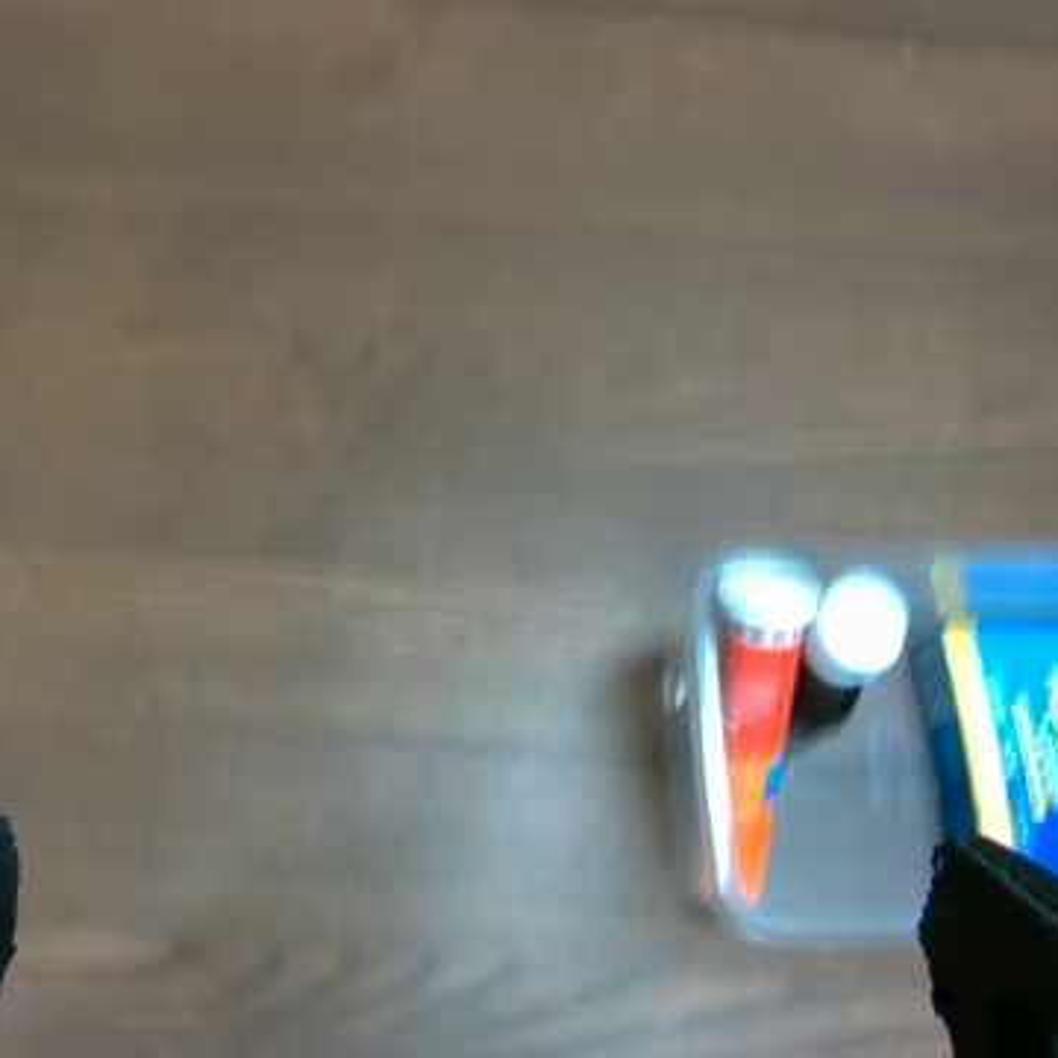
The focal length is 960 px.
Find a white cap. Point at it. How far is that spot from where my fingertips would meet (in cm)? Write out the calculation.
Where the fingertips would meet: at (458, 868), depth: about 9.5 cm
White cap: at (853, 645), depth: about 32.6 cm
Forward = object depth - fingertip depth = 32.6 - 9.5 = 23.1 cm
Right of the fingertips: about 13.3 cm
Down from the fingertips: about 0.5 cm
Total distance = sqrt(forward^2 + right^2 + down^2) = sqrt(23.1^2 + 13.3^2 + 0.5^2) = 26.7 cm
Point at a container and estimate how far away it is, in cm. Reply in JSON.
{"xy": [859, 812], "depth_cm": 41.4}
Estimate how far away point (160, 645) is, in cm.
42.9
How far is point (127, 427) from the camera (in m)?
0.466
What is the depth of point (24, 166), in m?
0.519
